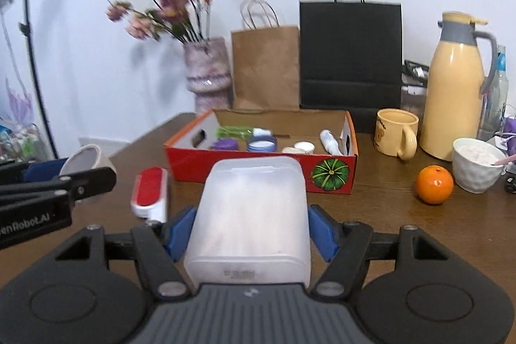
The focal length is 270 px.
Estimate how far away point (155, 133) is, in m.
0.745
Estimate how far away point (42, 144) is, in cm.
146.6
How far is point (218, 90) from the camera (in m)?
0.755
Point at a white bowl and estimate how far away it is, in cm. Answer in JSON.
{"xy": [473, 176], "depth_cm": 33.8}
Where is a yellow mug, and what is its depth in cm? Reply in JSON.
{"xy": [396, 126], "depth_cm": 48.4}
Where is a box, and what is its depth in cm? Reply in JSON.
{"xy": [192, 162], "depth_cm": 46.0}
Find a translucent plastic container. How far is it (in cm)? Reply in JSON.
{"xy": [250, 233], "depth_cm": 11.0}
